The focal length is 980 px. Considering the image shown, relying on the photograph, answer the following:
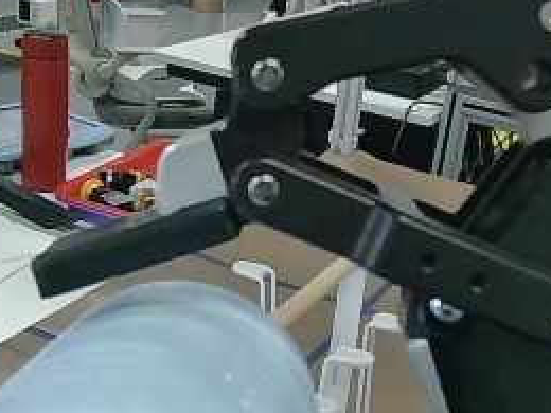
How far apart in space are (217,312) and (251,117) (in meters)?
0.05

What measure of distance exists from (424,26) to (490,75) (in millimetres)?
14

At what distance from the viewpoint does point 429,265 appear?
168 millimetres

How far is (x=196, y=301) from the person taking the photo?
0.20m

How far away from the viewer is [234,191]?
16.8 cm

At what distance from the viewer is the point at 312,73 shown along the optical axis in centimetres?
16.5

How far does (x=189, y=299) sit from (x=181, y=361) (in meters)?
0.04

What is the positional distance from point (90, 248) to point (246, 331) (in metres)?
0.04

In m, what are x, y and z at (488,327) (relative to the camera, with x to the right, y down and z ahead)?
(0.038, 0.021, 0.173)

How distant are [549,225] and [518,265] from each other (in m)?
0.01

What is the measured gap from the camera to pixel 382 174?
140.7cm

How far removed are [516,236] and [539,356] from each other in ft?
0.07

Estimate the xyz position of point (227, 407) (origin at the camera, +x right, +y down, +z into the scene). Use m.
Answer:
(-0.007, 0.031, 0.151)

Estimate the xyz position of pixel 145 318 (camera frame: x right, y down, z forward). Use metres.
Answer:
(-0.025, 0.022, 0.188)

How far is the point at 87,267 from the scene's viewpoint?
0.17 m

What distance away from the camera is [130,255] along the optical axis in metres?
0.17

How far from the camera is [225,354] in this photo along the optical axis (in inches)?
6.88

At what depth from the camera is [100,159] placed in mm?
1530
